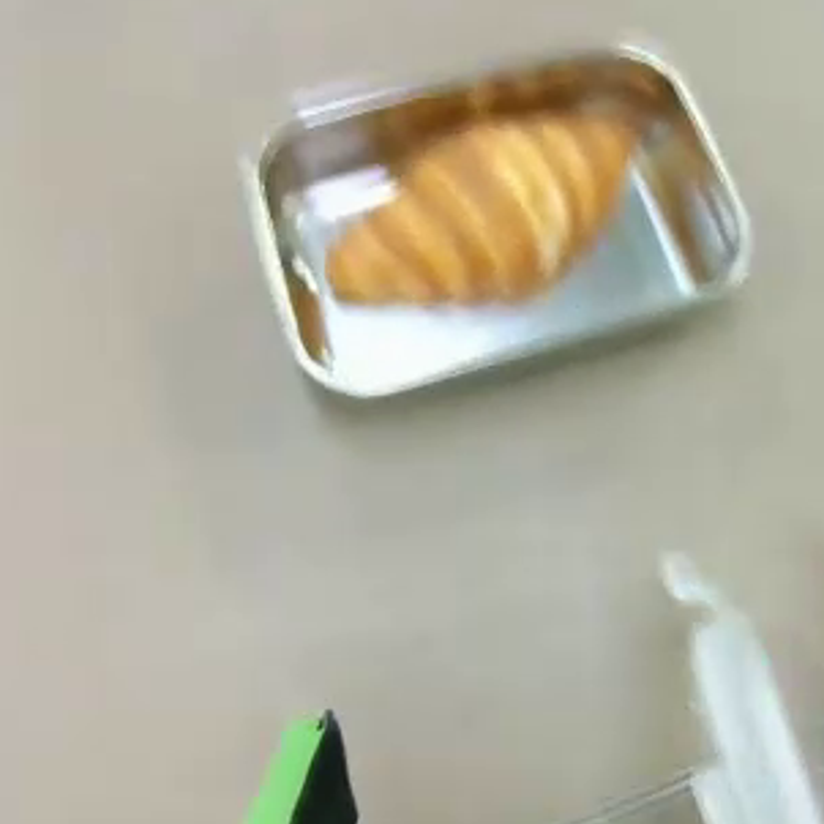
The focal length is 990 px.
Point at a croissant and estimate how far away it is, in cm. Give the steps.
Location: (503, 200)
Edges: (481, 121), (481, 304)
Size in pixels = 304 − 121 = 183 px
True size ≈ 7.8 cm
Depth = focal length × true size / size in pixels = 990 × 7.8 / 183 = 42.2 cm
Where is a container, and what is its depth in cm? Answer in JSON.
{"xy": [672, 246], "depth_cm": 43.7}
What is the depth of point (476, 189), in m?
0.40
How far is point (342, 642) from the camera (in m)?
0.38
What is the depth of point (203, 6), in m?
0.46
